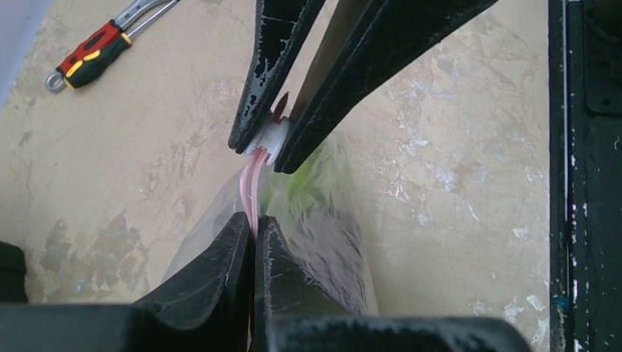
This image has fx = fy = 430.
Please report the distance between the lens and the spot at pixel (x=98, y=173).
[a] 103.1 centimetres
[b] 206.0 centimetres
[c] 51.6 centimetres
[c]

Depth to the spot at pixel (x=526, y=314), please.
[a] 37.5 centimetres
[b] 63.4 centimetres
[a]

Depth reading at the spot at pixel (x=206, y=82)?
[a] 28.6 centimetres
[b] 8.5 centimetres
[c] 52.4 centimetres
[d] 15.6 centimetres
[c]

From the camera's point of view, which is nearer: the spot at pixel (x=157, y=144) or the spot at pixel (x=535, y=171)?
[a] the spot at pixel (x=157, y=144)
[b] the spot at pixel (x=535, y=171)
[b]

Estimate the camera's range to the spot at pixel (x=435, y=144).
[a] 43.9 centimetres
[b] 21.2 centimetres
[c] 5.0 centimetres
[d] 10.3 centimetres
[a]

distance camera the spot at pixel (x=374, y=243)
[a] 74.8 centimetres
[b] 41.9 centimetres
[b]

